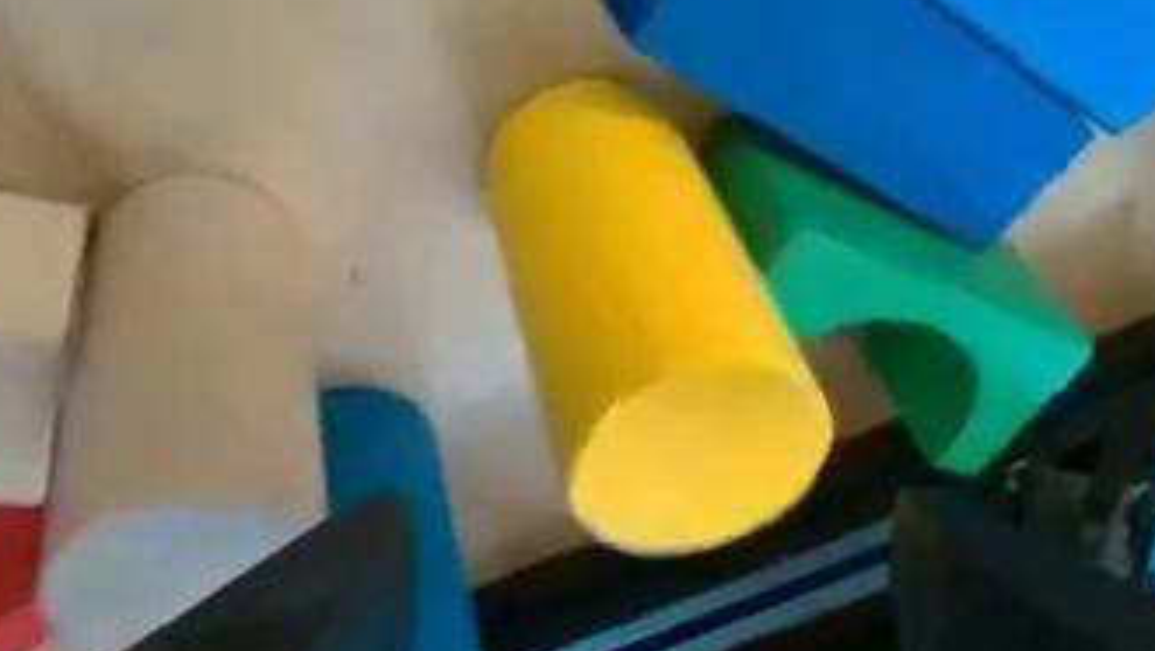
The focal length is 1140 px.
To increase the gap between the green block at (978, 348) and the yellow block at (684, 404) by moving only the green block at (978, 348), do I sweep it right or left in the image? right
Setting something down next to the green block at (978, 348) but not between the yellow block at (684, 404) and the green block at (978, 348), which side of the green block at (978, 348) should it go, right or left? right
